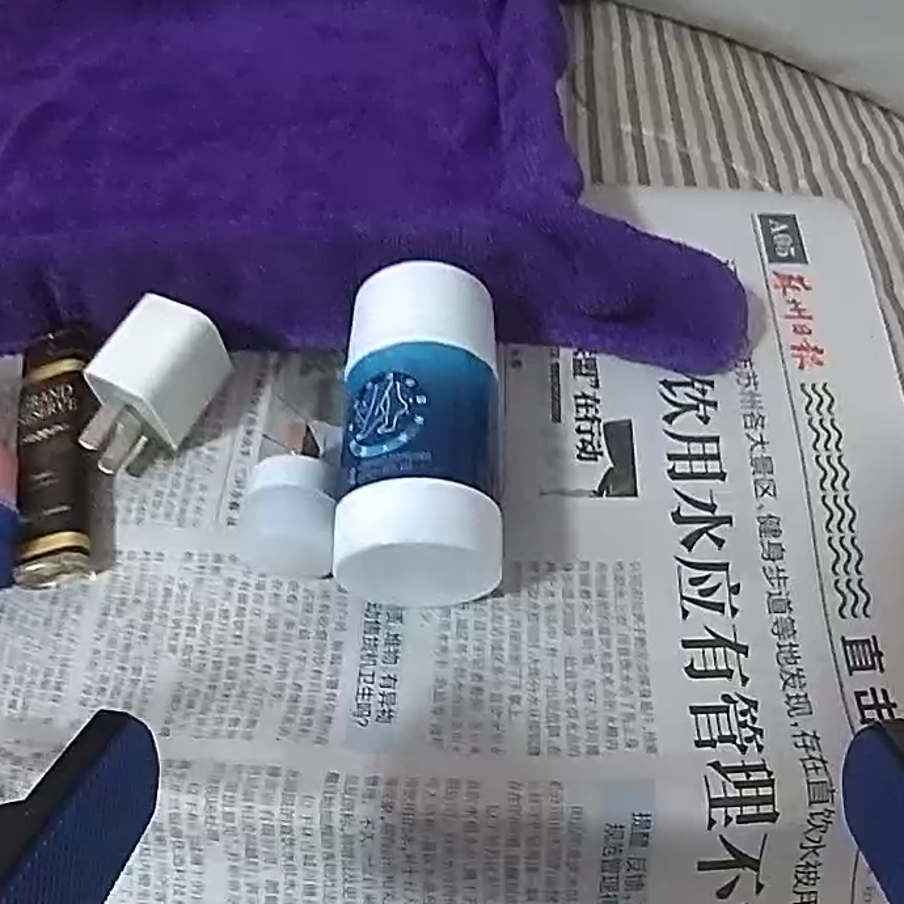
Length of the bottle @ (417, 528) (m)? The physical length of the bottle @ (417, 528) comes to roughly 0.081 m.
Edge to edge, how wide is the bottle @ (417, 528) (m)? The true width of the bottle @ (417, 528) is 0.033 m.
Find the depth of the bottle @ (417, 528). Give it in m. The distance from the camera to the bottle @ (417, 528) comes out to 0.158 m.
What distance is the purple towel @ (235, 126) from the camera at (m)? The estimated depth of the purple towel @ (235, 126) from the camera is 0.262 m.
